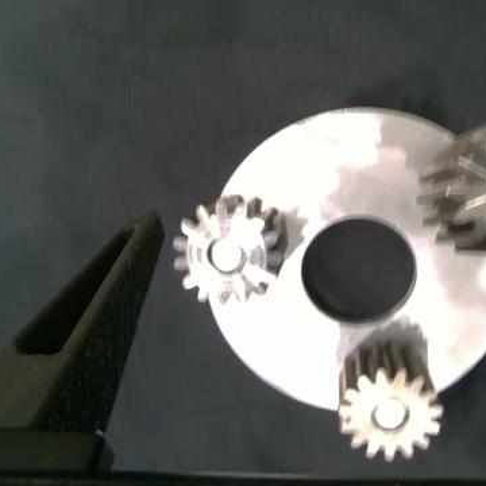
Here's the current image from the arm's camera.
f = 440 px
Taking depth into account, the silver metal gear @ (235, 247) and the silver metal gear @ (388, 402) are 8.8 centimetres apart.
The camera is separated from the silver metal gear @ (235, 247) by 16.5 centimetres.
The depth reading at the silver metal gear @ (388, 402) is 17.8 centimetres.
